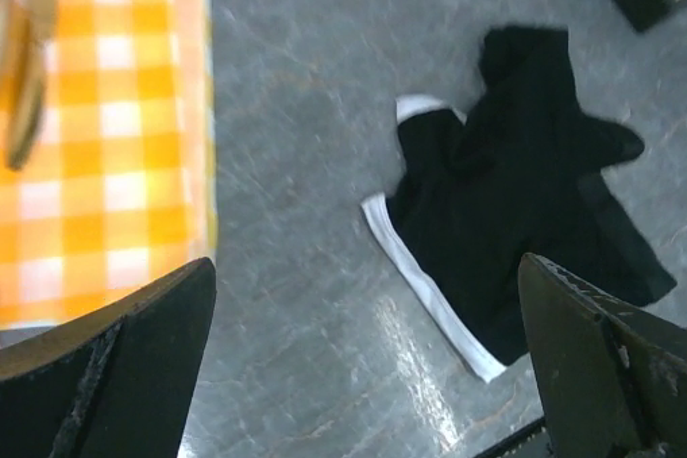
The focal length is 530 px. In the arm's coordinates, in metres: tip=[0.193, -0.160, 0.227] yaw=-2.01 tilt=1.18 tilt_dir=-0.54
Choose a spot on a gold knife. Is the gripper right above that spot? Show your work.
Gold knife: pixel (42, 3)
Where the gripper would land: (295, 325)
Error right in the image: about -0.189 m
Error up in the image: about 0.221 m
Image right, in the arm's axes = (cos(yaw), sin(yaw)) = (cos(-2.01), sin(-2.01)) = (-0.425, -0.905)
Image up, in the arm's axes = (-sin(yaw), cos(yaw)) = (0.905, -0.425)
Move = error right * image right + error up * image up = -0.189 * (-0.425, -0.905) + 0.221 * (0.905, -0.425) = (0.280, 0.077) m
New position = tip + move = (0.193, -0.160) + (0.280, 0.077) = (0.473, -0.083) m
Distance to move = sqrt(0.280^2 + 0.077^2) = 0.290 m
Lined up (within 0.02 m)? 0.290 >= 0.02, so no
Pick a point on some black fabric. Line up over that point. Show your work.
Black fabric: pixel (501, 185)
Where the gripper would land: (295, 325)
Error right in the image: about 0.135 m
Error up in the image: about 0.093 m
Image right, in the arm's axes = (cos(yaw), sin(yaw)) = (cos(-2.01), sin(-2.01)) = (-0.425, -0.905)
Image up, in the arm's axes = (-sin(yaw), cos(yaw)) = (0.905, -0.425)
Move = error right * image right + error up * image up = 0.135 * (-0.425, -0.905) + 0.093 * (0.905, -0.425) = (0.027, -0.162) m
New position = tip + move = (0.193, -0.160) + (0.027, -0.162) = (0.220, -0.322) m
Distance to move = sqrt(0.027^2 + (-0.162)^2) = 0.164 m
Lined up before the move (within 0.02 m)? 0.164 >= 0.02, so no
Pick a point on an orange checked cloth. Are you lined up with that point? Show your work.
Orange checked cloth: pixel (108, 208)
Where the gripper would land: (295, 325)
Error right in the image: about -0.126 m
Error up in the image: about 0.073 m
Image right, in the arm's axes = (cos(yaw), sin(yaw)) = (cos(-2.01), sin(-2.01)) = (-0.425, -0.905)
Image up, in the arm's axes = (-sin(yaw), cos(yaw)) = (0.905, -0.425)
Move = error right * image right + error up * image up = -0.126 * (-0.425, -0.905) + 0.073 * (0.905, -0.425) = (0.120, 0.083) m
New position = tip + move = (0.193, -0.160) + (0.120, 0.083) = (0.313, -0.077) m
Distance to move = sqrt(0.120^2 + 0.083^2) = 0.146 m
Lined up (within 0.02 m)? 0.146 >= 0.02, so no
